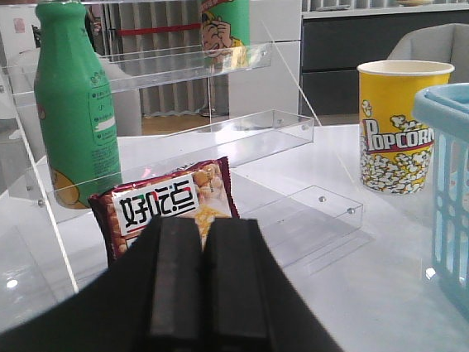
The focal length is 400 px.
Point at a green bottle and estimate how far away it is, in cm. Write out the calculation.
Position in the image: (76, 107)
Opposite edges: (35, 94), (109, 81)
Apparent size = sqrt((109 - 35)**2 + (94 - 81)**2) = 75 px
Physical size ~ 6.3 cm
Depth = focal length * physical size / apparent size = 400 * 6.3 / 75 = 33.6 cm
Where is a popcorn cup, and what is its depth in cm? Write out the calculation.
Position in the image: (398, 122)
Opposite edges: (406, 60), (406, 194)
Apparent size = 194 - 60 = 134 px
Physical size ~ 19.7 cm
Depth = focal length * physical size / apparent size = 400 * 19.7 / 134 = 58.8 cm
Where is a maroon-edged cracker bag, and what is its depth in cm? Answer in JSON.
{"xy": [167, 201], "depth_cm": 36.7}
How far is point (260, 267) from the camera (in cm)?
9.0
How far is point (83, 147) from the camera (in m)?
0.360
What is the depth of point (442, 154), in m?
0.345
